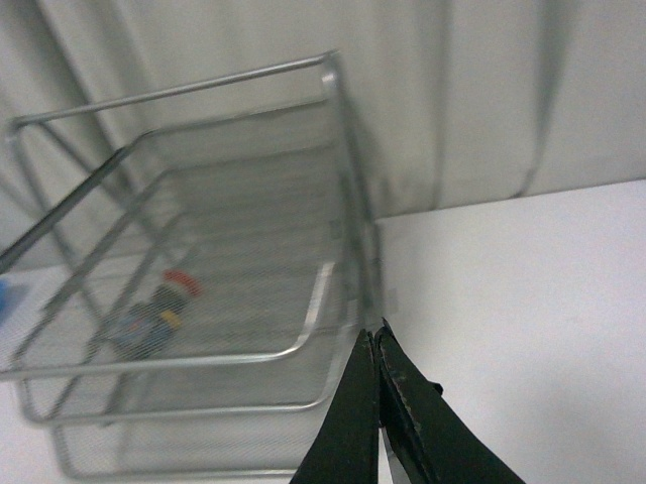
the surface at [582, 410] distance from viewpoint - 301 mm
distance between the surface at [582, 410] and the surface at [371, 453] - 318 mm
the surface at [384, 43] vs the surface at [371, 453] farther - the surface at [384, 43]
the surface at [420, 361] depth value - 358 mm
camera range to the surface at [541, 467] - 279 mm
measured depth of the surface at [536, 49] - 401 mm
